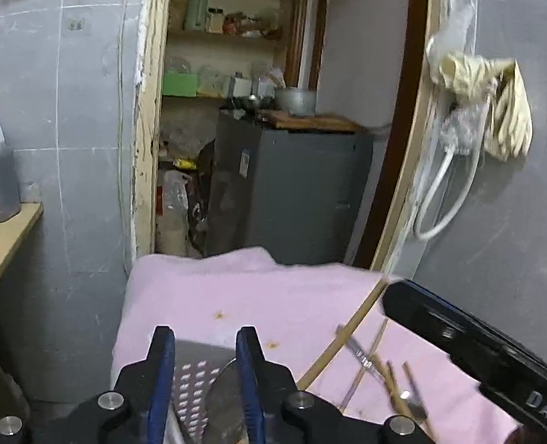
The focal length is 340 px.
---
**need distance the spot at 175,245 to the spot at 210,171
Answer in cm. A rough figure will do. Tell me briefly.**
approx 43 centimetres

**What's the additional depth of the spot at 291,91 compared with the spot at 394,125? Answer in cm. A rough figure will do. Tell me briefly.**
Just about 42 centimetres.

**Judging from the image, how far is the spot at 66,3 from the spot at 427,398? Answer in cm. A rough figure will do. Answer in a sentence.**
That's roughly 86 centimetres.

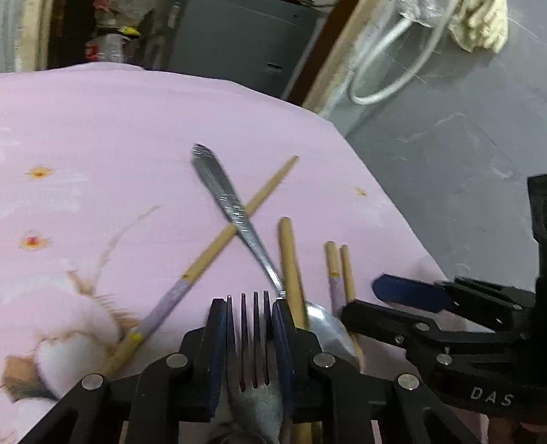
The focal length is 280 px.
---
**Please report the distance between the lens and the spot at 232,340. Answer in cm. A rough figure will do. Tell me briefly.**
Somewhere near 11 centimetres.

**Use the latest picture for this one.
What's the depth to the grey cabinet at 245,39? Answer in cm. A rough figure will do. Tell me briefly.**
About 80 centimetres from the camera.

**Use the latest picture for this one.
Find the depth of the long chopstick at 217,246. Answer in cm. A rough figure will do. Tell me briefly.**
Somewhere near 15 centimetres.

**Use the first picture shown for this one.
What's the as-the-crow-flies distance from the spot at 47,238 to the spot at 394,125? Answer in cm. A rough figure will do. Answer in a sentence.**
I get 98 centimetres.

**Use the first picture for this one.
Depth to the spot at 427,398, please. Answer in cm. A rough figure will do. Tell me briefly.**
Roughly 35 centimetres from the viewpoint.

